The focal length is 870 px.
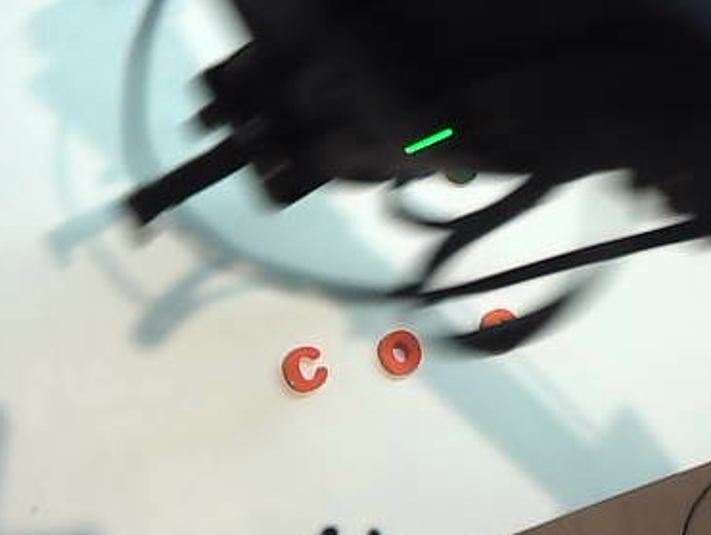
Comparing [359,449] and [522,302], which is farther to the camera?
[522,302]

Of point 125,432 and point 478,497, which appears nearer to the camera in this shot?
point 125,432

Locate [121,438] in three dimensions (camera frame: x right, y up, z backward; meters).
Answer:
(-0.110, -0.080, -0.432)

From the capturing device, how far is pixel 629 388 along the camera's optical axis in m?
0.54

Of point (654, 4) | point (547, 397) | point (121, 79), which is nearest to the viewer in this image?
point (654, 4)

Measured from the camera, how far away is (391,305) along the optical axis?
49.4cm

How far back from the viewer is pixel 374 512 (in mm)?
467

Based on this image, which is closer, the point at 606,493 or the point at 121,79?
the point at 121,79

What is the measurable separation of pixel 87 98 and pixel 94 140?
0.075 feet

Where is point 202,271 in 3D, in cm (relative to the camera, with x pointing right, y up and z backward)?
(-7.9, -0.2, -46.0)

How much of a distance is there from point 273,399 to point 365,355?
5.6 centimetres

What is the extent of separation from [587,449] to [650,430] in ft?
0.16

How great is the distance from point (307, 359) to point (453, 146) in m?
0.29

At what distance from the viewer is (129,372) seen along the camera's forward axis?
1.439ft

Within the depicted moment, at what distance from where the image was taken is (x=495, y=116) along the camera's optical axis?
0.18 m

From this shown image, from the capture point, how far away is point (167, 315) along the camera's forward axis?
45.0cm

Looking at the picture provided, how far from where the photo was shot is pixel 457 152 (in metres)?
0.20

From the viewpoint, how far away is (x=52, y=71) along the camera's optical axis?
1.492 feet

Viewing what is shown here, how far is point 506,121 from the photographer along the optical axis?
7.09 inches

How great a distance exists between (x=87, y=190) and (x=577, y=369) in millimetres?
299

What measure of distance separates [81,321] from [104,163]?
0.264 ft

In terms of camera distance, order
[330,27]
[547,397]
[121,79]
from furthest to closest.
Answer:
1. [547,397]
2. [121,79]
3. [330,27]

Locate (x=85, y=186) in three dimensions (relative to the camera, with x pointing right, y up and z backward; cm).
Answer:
(-13.4, 4.1, -44.9)
